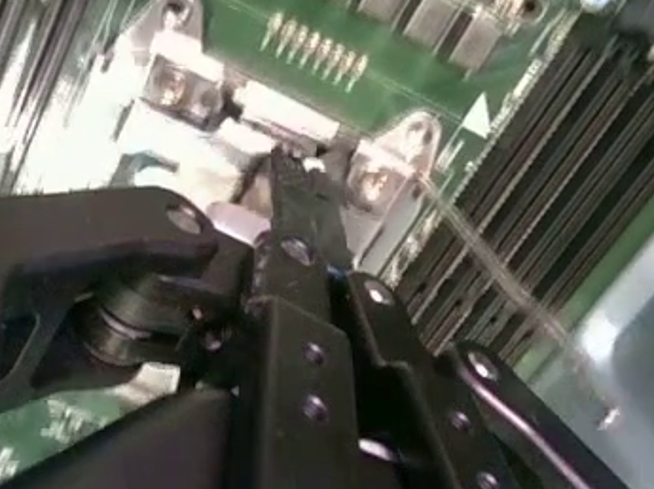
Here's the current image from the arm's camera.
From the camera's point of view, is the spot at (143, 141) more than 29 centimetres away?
no
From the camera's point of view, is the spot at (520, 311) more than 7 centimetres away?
yes
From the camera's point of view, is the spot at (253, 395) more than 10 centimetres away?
no
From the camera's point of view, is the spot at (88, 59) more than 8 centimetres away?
yes
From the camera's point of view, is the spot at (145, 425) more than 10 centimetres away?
no
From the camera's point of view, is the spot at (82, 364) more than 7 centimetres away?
yes
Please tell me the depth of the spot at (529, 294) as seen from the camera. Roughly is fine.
18 centimetres
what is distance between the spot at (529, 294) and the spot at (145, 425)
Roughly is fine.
13 centimetres
